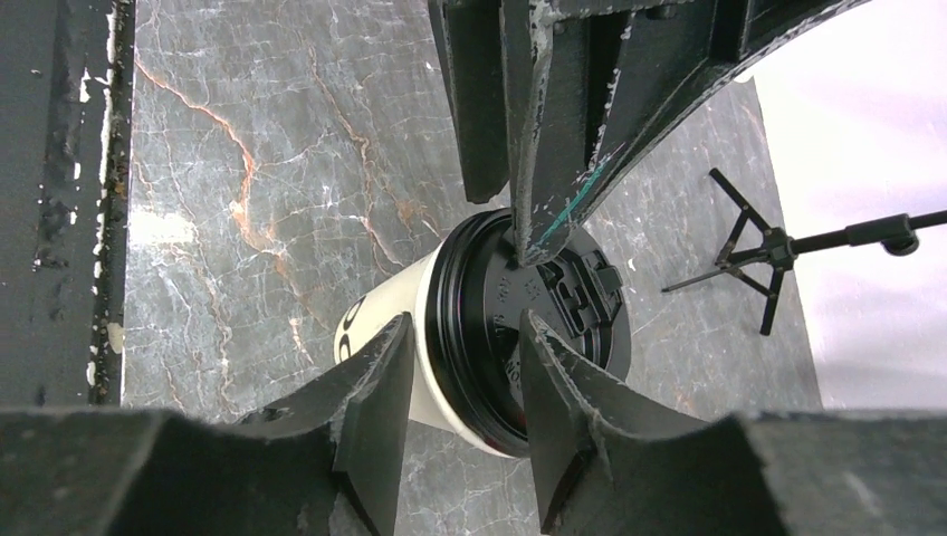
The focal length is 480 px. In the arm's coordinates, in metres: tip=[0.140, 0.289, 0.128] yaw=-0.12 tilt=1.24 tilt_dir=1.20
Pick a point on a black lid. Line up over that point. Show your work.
Black lid: pixel (485, 289)
Going straight down, the gripper lands at: (460, 325)
Error right in the image ~ 0.008 m
Error up in the image ~ 0.012 m
Image right, in the arm's axes = (cos(yaw), sin(yaw)) = (cos(-0.12), sin(-0.12)) = (0.993, -0.120)
Image up, in the arm's axes = (-sin(yaw), cos(yaw)) = (0.120, 0.993)
Move = error right * image right + error up * image up = 0.008 * (0.993, -0.120) + 0.012 * (0.120, 0.993) = (0.009, 0.011) m
New position = tip + move = (0.140, 0.289) + (0.009, 0.011) = (0.149, 0.300) m
Length of the move = sqrt(0.009**2 + 0.011**2) = 0.014 m
Lined up to begin with (within 0.02 m)? 0.014 < 0.02, so yes
